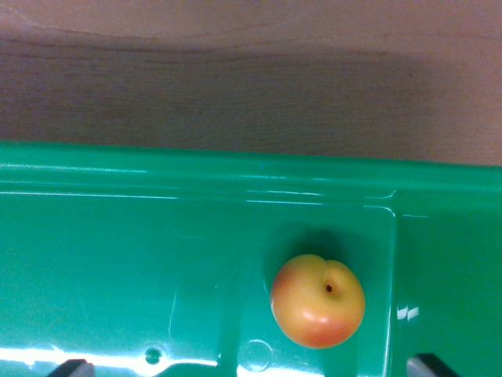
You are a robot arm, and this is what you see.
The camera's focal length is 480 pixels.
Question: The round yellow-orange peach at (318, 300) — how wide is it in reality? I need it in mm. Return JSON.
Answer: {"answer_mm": 61}

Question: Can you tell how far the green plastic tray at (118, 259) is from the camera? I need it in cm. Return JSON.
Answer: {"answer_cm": 33.7}

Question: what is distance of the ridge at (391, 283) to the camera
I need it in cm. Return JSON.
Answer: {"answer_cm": 35.6}

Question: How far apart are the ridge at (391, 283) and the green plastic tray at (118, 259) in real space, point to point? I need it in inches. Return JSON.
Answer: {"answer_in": 7.8}

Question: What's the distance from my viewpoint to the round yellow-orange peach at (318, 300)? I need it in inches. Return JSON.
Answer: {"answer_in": 11.7}

